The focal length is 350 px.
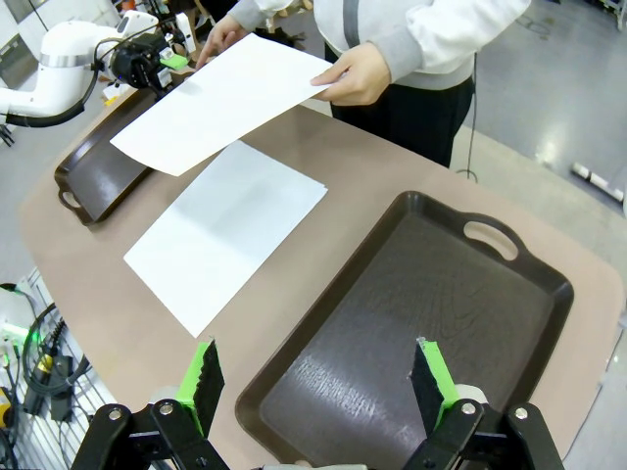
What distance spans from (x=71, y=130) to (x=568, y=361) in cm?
338.0

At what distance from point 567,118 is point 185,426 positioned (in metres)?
2.356

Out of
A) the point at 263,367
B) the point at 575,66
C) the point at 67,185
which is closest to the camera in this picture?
the point at 263,367

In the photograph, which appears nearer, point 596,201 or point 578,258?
point 578,258

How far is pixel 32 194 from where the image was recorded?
27.01 inches

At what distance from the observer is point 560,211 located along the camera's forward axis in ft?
4.596

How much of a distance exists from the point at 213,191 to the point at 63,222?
0.371 meters

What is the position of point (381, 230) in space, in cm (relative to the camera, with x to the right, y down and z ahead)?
(8.7, -2.0, 47.1)

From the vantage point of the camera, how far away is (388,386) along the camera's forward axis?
0.392 metres

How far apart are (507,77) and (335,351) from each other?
2.244 m

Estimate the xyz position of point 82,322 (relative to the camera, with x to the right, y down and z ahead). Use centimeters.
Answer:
(-40.0, 13.2, 50.1)

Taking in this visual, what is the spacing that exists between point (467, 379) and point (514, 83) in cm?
216.8

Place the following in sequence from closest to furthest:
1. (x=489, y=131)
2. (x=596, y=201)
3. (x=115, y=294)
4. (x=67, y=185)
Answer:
(x=115, y=294) < (x=67, y=185) < (x=596, y=201) < (x=489, y=131)

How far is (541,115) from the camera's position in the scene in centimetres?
169.1

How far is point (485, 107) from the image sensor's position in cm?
176.2

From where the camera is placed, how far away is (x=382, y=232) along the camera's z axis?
473 millimetres

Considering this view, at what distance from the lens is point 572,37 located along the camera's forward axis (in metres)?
2.080

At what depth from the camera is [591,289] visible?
1.320 ft

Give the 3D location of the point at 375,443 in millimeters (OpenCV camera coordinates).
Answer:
(68, 230, 363)

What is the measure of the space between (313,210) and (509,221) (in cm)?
29.7

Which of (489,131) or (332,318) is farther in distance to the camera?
(489,131)

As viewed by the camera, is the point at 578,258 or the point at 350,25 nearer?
the point at 578,258

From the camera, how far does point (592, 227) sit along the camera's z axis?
4.393 ft
